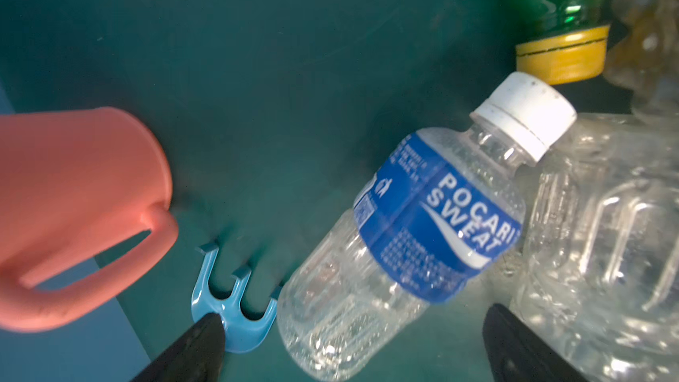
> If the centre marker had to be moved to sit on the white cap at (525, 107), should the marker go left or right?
right
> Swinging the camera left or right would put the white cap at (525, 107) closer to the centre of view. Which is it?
right
